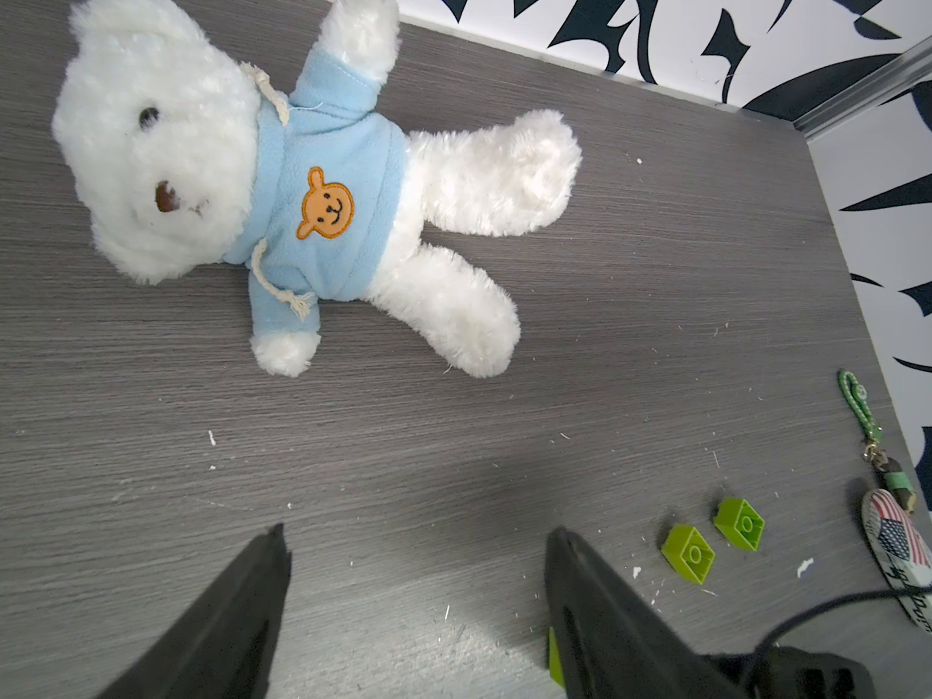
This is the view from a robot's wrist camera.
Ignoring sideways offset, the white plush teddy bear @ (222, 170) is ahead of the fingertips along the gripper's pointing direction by 15 cm.
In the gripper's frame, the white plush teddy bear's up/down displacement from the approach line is 7 cm up.
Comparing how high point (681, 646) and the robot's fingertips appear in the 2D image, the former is lower.
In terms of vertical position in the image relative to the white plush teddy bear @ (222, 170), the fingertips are further down.
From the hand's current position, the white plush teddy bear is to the left.
